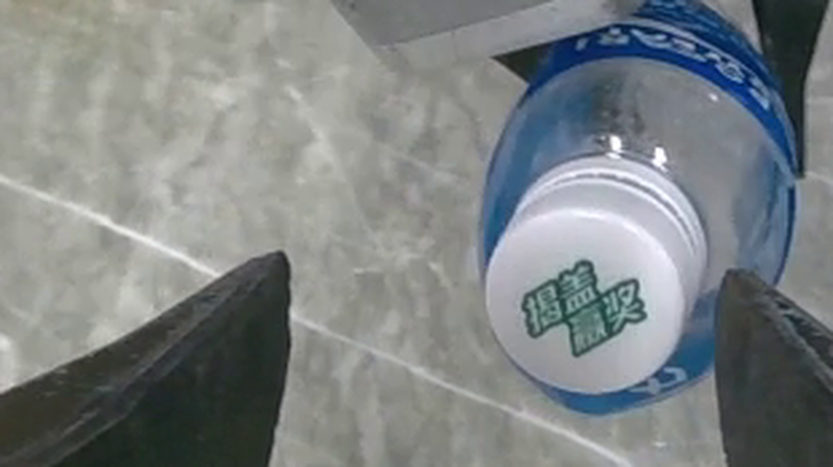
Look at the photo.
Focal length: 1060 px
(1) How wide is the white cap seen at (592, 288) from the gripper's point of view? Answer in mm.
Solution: ~28 millimeters
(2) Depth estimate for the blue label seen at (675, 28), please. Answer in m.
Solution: ~0.183 meters
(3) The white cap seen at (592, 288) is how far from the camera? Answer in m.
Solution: ~0.147 meters
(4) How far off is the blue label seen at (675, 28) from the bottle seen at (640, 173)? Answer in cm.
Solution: ~3.6 centimeters
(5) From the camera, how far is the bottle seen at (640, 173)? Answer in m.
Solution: ~0.157 meters
